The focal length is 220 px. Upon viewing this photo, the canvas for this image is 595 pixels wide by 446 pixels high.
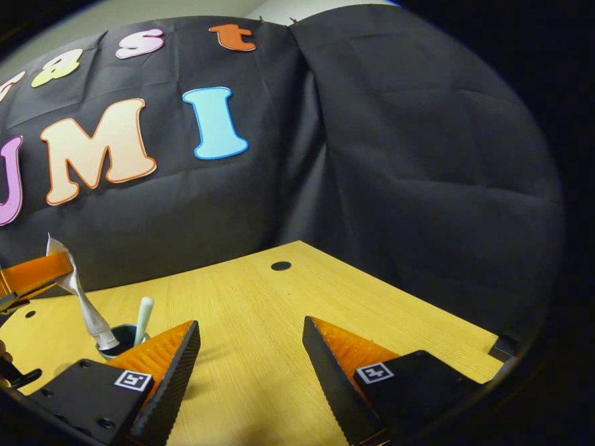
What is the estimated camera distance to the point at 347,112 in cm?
67.1

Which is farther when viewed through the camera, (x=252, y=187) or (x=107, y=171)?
(x=252, y=187)

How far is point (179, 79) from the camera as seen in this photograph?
0.488 metres

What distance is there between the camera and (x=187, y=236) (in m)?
0.560

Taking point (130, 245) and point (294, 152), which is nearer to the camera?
point (130, 245)

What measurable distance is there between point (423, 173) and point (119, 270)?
0.954m

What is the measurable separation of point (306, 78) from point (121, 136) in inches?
29.17

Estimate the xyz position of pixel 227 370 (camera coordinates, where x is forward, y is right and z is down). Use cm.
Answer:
(20.5, -7.7, 21.7)

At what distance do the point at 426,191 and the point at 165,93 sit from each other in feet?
2.850

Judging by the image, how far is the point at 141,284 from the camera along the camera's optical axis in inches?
18.56

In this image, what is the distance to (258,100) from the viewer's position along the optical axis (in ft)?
2.072

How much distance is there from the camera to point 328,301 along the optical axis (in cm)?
37.1

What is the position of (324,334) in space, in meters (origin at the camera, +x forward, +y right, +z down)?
(0.116, 0.021, 0.076)

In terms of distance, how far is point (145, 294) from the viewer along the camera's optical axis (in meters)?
0.418

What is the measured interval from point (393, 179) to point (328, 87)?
470 millimetres

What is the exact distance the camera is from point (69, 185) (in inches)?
12.89

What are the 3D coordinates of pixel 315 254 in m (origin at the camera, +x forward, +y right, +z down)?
(0.604, 0.053, 0.098)

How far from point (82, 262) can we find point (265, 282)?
0.549m

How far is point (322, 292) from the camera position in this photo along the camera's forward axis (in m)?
0.403

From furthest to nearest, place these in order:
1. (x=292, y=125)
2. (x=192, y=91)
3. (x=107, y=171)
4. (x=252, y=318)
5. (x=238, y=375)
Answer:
(x=292, y=125) → (x=192, y=91) → (x=107, y=171) → (x=252, y=318) → (x=238, y=375)

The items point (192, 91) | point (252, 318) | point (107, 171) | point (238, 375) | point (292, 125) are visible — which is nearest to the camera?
point (238, 375)

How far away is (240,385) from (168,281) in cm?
43.6
